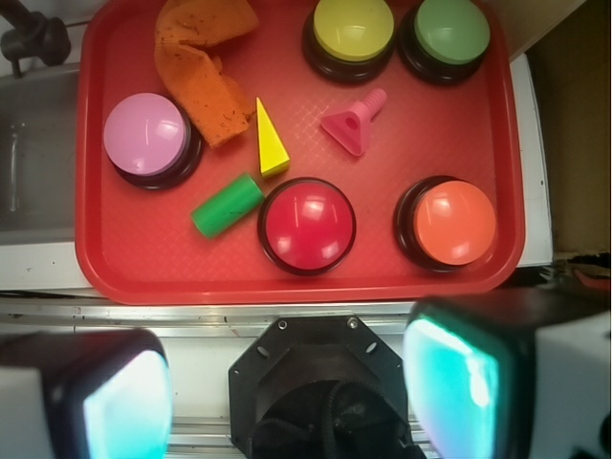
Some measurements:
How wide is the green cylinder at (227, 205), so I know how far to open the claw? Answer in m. About 0.028 m.
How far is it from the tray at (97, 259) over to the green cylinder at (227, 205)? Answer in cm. Roughly 13.3 cm.
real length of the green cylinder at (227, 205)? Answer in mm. I'd put the green cylinder at (227, 205) at 61 mm.
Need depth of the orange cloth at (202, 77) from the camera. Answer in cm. Maybe 25.6 cm.
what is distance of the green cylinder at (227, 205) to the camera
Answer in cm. It's 26.2 cm away.
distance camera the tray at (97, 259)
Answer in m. Approximately 0.279 m.
